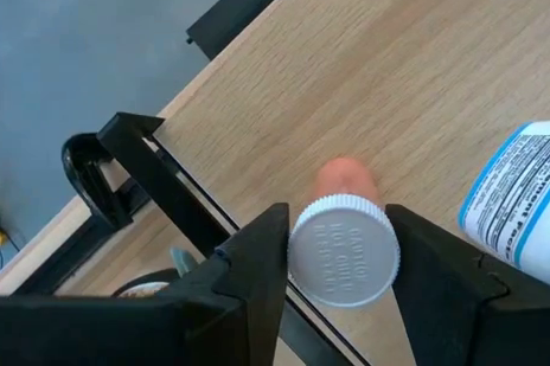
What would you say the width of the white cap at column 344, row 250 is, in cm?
2.5 cm
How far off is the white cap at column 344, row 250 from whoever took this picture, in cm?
8.8 cm
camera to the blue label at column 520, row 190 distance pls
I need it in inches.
3.7 in
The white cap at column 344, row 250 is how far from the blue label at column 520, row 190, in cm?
4.7 cm
